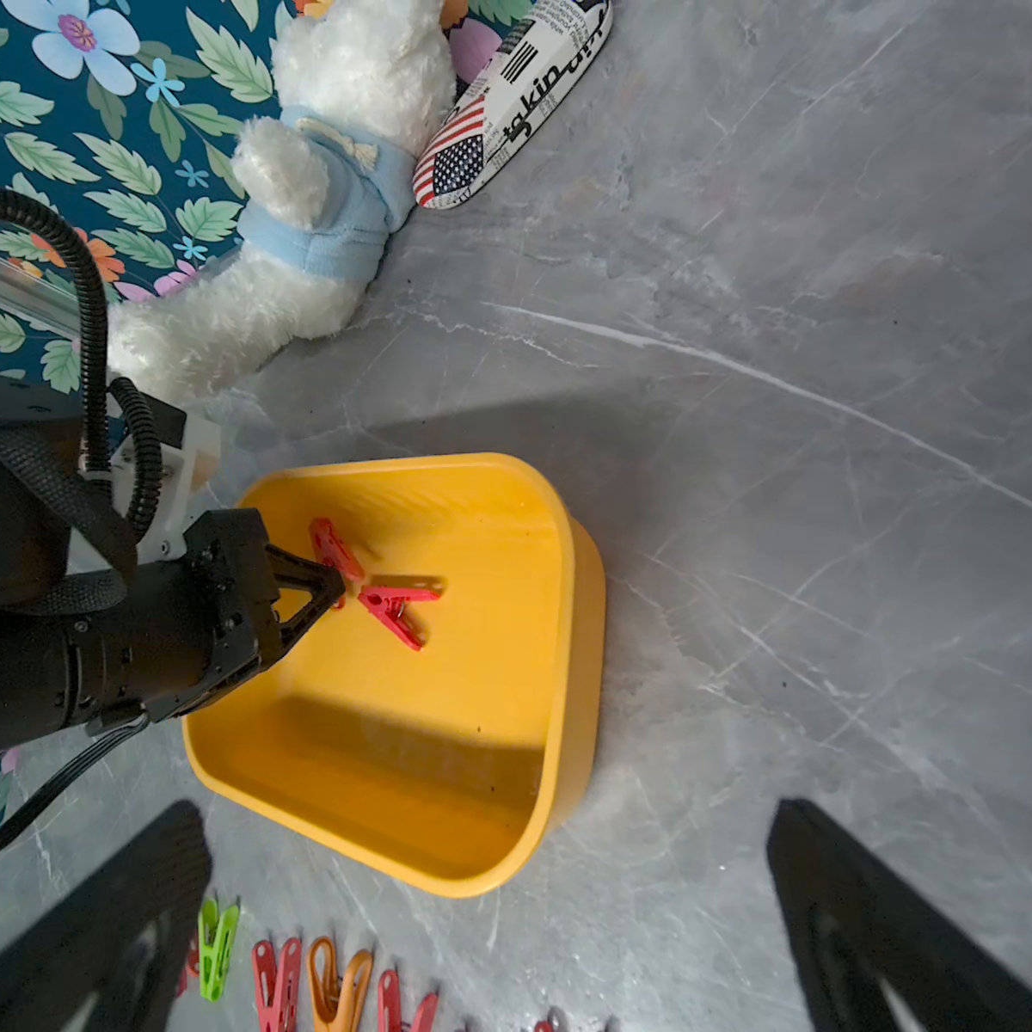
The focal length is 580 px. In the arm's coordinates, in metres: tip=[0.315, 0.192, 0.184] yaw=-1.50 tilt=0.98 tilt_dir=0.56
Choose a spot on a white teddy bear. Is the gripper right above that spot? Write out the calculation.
White teddy bear: at (359, 66)
Spot straight below the gripper: (732, 777)
Offset right in the picture ~ -0.136 m
Offset up in the picture ~ 0.367 m
Picture right, in the arm's axes = (cos(yaw), sin(yaw)) = (cos(-1.50), sin(-1.50)) = (0.071, -0.997)
Picture up, in the arm's axes = (-sin(yaw), cos(yaw)) = (0.997, 0.071)
Move = offset right * picture right + offset up * picture up = -0.136 * (0.071, -0.997) + 0.367 * (0.997, 0.071) = (0.356, 0.162) m
Target = tip + move = (0.315, 0.192) + (0.356, 0.162) = (0.671, 0.354) m
Length of the move = sqrt(0.356**2 + 0.162**2) = 0.391 m
Lined up (within 0.02 m)? 0.391 >= 0.02, so no
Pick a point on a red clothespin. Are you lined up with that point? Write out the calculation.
Red clothespin: at (273, 973)
Spot straight below the gripper: (732, 777)
Offset right in the picture ~ -0.260 m
Offset up in the picture ~ -0.106 m
Picture right, in the arm's axes = (cos(yaw), sin(yaw)) = (cos(-1.50), sin(-1.50)) = (0.071, -0.997)
Picture up, in the arm's axes = (-sin(yaw), cos(yaw)) = (0.997, 0.071)
Move = offset right * picture right + offset up * picture up = -0.260 * (0.071, -0.997) + (-0.106) * (0.997, 0.071) = (-0.124, 0.252) m
Target = tip + move = (0.315, 0.192) + (-0.124, 0.252) = (0.191, 0.444) m
Length of the move = sqrt((-0.124)**2 + 0.252**2) = 0.281 m
Lined up (within 0.02 m)? 0.281 >= 0.02, so no
